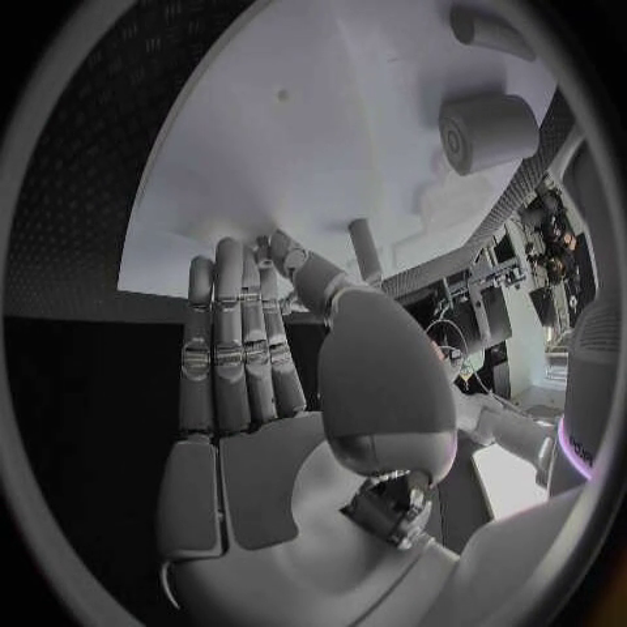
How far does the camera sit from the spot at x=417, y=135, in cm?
6.9 cm

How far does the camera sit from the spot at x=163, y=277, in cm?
12.6 cm

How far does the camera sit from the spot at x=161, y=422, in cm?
19.9 cm

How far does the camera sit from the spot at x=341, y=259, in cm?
19.7 cm

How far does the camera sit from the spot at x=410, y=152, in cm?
8.0 cm

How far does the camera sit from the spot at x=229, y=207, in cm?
8.4 cm

